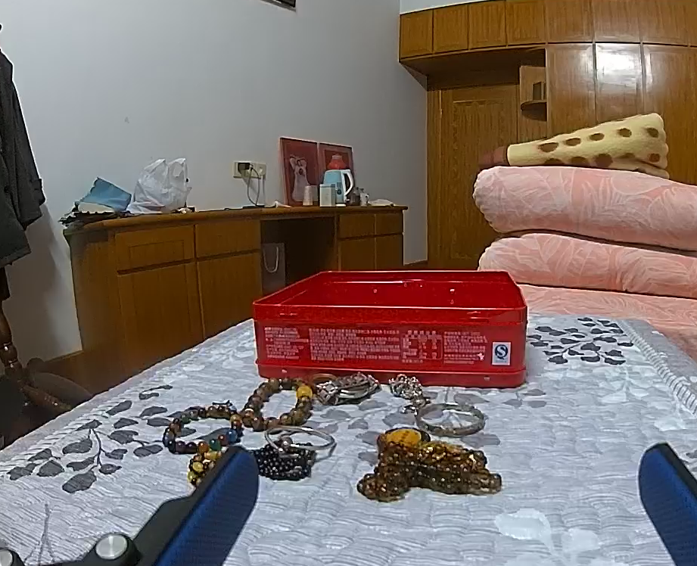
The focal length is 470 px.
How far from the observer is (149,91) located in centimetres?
201.1

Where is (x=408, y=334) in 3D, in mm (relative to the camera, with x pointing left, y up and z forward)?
(-49, -43, 381)

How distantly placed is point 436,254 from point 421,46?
194.8 cm

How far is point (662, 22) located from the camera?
8.262 feet

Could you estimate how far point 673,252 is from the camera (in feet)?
3.047

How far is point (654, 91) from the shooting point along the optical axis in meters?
2.668

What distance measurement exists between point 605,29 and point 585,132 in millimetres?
2656

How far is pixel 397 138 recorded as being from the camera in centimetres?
388.7

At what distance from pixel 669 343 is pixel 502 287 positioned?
220 millimetres

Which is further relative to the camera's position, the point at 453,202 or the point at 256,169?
the point at 453,202

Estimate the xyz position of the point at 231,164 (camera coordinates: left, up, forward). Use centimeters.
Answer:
(67.5, 65.9, 250.8)

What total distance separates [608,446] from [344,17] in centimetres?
359.5

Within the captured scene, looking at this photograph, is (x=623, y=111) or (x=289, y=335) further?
(x=623, y=111)

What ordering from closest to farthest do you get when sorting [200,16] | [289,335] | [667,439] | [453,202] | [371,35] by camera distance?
[667,439] → [289,335] → [200,16] → [371,35] → [453,202]

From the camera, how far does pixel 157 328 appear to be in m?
1.706

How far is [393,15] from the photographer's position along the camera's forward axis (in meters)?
3.651

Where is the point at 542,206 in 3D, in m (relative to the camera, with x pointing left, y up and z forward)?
(-0.469, 0.197, 1.066)

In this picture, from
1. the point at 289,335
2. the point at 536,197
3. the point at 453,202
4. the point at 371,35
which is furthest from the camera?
the point at 453,202

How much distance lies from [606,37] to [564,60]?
15.57 inches

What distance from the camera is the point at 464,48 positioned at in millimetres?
3463

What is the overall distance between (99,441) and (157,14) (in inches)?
92.71

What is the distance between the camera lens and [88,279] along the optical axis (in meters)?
1.700

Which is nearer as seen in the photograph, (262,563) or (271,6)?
(262,563)
